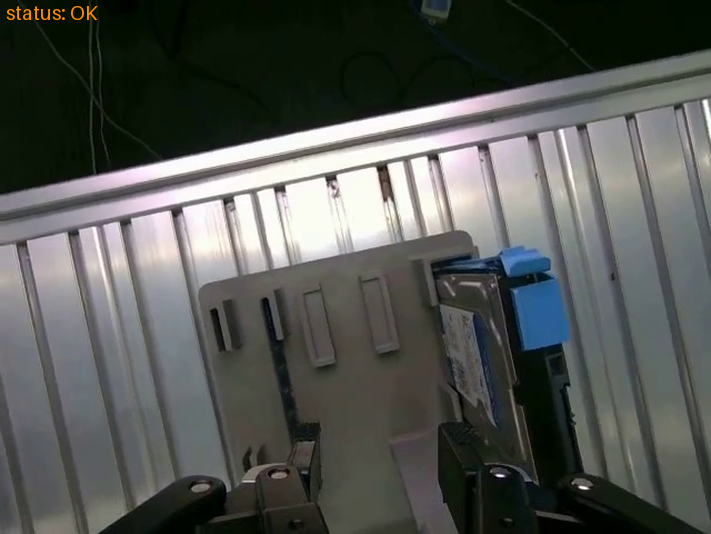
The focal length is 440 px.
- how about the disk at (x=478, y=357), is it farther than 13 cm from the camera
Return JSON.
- {"estimate": true}
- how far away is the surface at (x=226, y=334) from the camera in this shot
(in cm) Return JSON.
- {"estimate_cm": 30.3}
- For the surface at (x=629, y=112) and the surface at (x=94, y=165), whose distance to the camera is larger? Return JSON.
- {"estimate": "surface at (x=94, y=165)"}
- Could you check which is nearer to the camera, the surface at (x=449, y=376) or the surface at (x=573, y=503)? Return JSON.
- {"estimate": "surface at (x=573, y=503)"}
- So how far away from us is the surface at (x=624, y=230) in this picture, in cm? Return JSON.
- {"estimate_cm": 34.2}
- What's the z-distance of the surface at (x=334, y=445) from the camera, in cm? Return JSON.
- {"estimate_cm": 32.7}
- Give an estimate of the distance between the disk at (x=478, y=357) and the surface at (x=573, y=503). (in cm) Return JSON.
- {"estimate_cm": 12.4}
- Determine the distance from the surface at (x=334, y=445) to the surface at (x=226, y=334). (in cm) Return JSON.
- {"estimate_cm": 11.6}
